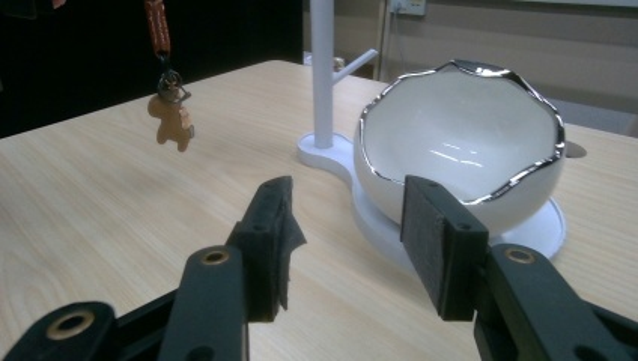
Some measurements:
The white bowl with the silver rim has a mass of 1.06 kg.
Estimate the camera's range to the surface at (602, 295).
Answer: The surface at (602, 295) has a depth from the camera of 21.4 cm.
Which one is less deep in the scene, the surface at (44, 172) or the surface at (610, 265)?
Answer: In this photo, of the surface at (44, 172) and the surface at (610, 265), the one closer to the camera is the surface at (610, 265).
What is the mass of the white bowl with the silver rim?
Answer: 1.06 kg
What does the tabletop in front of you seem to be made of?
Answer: Light wood or wood-effect laminate
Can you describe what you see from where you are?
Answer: I'm looking over a pale table with my two dark gripper fingers in the foreground. A white bowl with a wavy silver rim sits on a white stand with an upright post, and a small tan charm hangs from a brown strap on the left. Behind the table there is a dark area on the left and a wall with an outlet at the top.
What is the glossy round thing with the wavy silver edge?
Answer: A white bowl
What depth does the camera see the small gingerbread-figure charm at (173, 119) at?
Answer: The photo places the small gingerbread-figure charm at (173, 119) at a depth of 26.6 cm.
